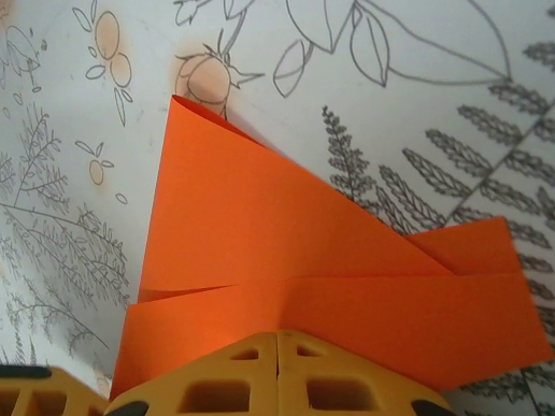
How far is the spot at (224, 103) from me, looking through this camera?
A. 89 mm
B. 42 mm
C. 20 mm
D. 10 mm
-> A. 89 mm
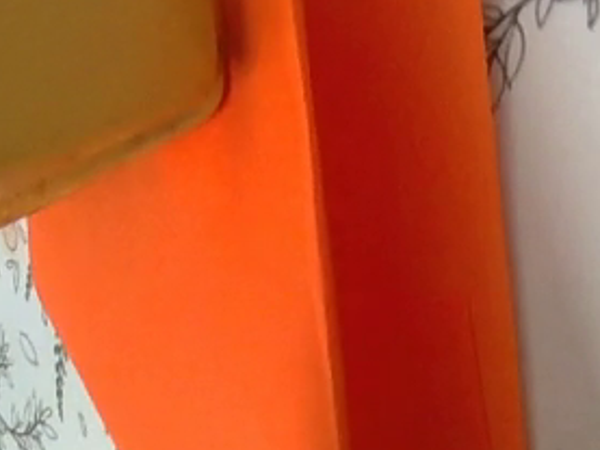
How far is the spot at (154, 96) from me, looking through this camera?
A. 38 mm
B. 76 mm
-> B. 76 mm
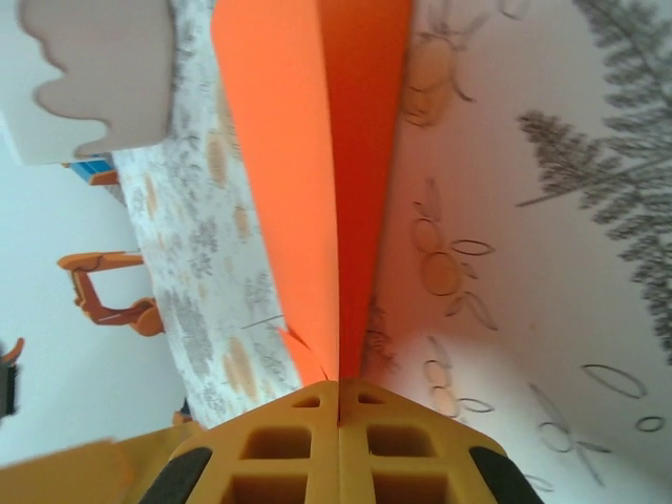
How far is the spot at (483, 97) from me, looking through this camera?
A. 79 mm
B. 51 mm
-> A. 79 mm
